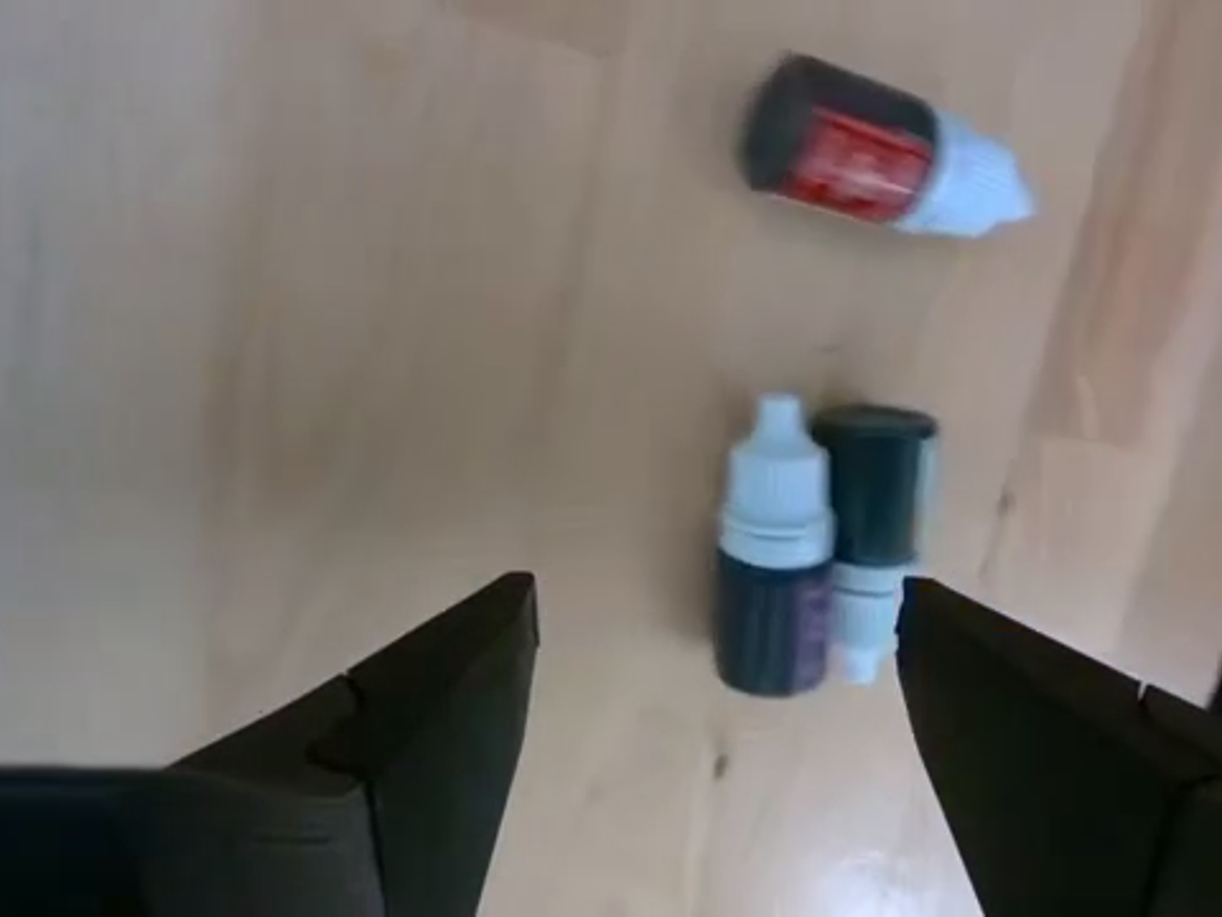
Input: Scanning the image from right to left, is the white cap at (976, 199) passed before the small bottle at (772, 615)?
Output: yes
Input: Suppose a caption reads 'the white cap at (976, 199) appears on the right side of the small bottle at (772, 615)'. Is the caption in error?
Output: no
